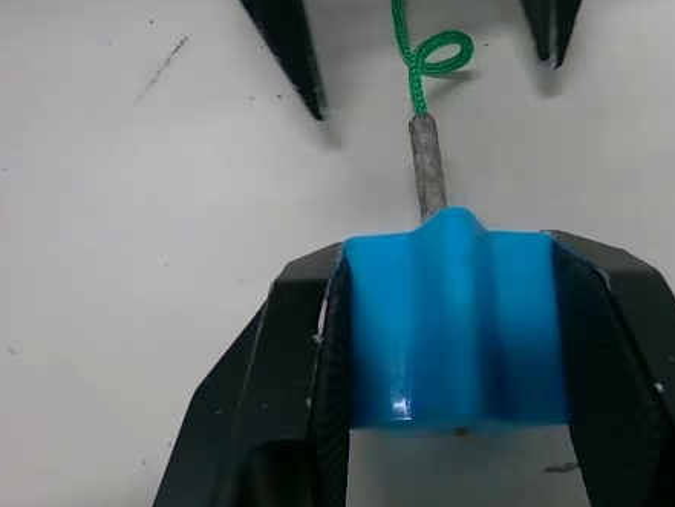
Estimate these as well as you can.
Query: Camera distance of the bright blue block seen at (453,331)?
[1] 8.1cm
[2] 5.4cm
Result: [1] 8.1cm
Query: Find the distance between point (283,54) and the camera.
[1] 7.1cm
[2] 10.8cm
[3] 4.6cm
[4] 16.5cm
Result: [2] 10.8cm
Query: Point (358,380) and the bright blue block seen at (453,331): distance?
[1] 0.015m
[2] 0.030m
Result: [1] 0.015m
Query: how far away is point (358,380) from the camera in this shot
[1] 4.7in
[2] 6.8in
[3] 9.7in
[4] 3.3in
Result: [4] 3.3in
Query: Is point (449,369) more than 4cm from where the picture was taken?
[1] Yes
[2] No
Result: [1] Yes
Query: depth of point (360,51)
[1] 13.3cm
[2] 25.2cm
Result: [1] 13.3cm
